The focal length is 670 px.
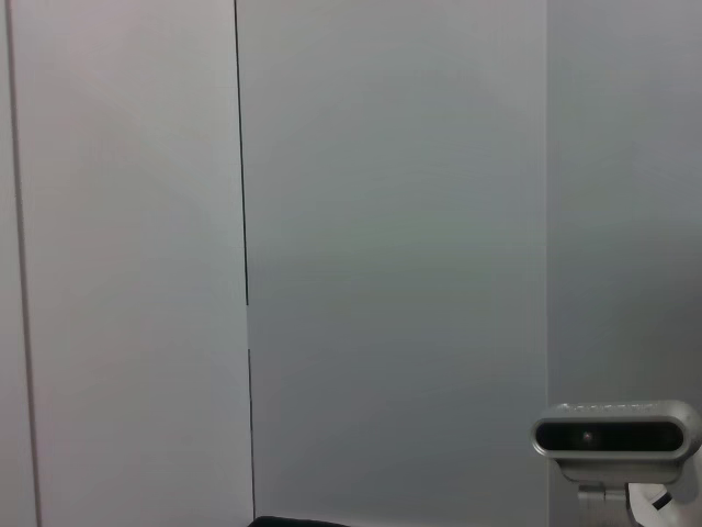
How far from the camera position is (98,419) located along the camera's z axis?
0.629 m

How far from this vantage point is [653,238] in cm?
78.8

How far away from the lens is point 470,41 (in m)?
0.809

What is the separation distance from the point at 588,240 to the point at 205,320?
0.467m

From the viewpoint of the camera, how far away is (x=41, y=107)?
1.850ft

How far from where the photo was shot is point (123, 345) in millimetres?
661

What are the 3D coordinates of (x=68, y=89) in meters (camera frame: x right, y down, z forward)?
(-0.241, -0.155, 0.591)

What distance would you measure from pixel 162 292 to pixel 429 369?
13.63 inches

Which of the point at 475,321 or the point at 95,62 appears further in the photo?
the point at 475,321

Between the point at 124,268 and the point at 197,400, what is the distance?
8.09 inches

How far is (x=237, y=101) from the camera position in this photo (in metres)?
0.865

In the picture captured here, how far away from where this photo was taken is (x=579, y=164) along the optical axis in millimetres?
799

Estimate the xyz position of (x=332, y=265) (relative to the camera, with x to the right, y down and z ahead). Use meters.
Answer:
(-0.014, -0.002, 0.865)

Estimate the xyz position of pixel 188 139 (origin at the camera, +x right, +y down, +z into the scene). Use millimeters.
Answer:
(-177, -144, 762)

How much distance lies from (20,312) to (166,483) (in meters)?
0.282

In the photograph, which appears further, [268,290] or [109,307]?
[268,290]

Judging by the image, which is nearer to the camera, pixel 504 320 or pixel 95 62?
pixel 95 62

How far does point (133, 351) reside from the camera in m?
0.675

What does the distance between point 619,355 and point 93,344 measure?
0.590 meters

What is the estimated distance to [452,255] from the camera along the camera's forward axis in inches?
32.82

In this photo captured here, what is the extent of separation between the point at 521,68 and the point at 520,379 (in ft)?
1.241
